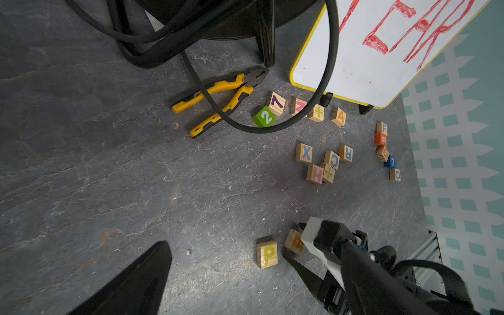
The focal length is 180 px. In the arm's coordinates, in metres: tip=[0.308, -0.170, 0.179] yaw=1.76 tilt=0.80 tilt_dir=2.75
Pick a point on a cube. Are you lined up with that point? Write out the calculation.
Cube: pixel (277, 101)
Going straight down, the gripper lands at: (195, 213)
Error right in the image ≈ 0.129 m
Error up in the image ≈ 0.172 m
Image right, in the arm's axes = (cos(yaw), sin(yaw)) = (cos(1.76), sin(1.76)) = (-0.188, 0.982)
Image up, in the arm's axes = (-sin(yaw), cos(yaw)) = (-0.982, -0.188)
Move = error right × image right + error up × image up = 0.129 × (-0.188, 0.982) + 0.172 × (-0.982, -0.188) = (-0.193, 0.094) m
Target = tip + move = (0.308, -0.170) + (-0.193, 0.094) = (0.115, -0.076) m
Length of the move = √((-0.193)² + 0.094²) = 0.215 m
Lined up (within 0.02 m)? 0.215 ≥ 0.02, so no
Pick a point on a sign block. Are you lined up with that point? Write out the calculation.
Sign block: pixel (264, 118)
Going straight down, the gripper lands at: (195, 213)
Error right in the image ≈ 0.103 m
Error up in the image ≈ 0.137 m
Image right, in the arm's axes = (cos(yaw), sin(yaw)) = (cos(1.76), sin(1.76)) = (-0.188, 0.982)
Image up, in the arm's axes = (-sin(yaw), cos(yaw)) = (-0.982, -0.188)
Move = error right × image right + error up × image up = 0.103 × (-0.188, 0.982) + 0.137 × (-0.982, -0.188) = (-0.154, 0.075) m
Target = tip + move = (0.308, -0.170) + (-0.154, 0.075) = (0.154, -0.095) m
Length of the move = √((-0.154)² + 0.075²) = 0.171 m
Lined up (within 0.02 m)? 0.171 ≥ 0.02, so no
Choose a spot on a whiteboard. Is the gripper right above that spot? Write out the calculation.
Whiteboard: pixel (394, 34)
Going straight down, the gripper lands at: (195, 213)
Error right in the image ≈ 0.306 m
Error up in the image ≈ 0.283 m
Image right, in the arm's axes = (cos(yaw), sin(yaw)) = (cos(1.76), sin(1.76)) = (-0.188, 0.982)
Image up, in the arm's axes = (-sin(yaw), cos(yaw)) = (-0.982, -0.188)
Move = error right × image right + error up × image up = 0.306 × (-0.188, 0.982) + 0.283 × (-0.982, -0.188) = (-0.335, 0.247) m
Target = tip + move = (0.308, -0.170) + (-0.335, 0.247) = (-0.027, 0.077) m
Length of the move = √((-0.335)² + 0.247²) = 0.416 m
Lined up (within 0.02 m)? 0.416 ≥ 0.02, so no
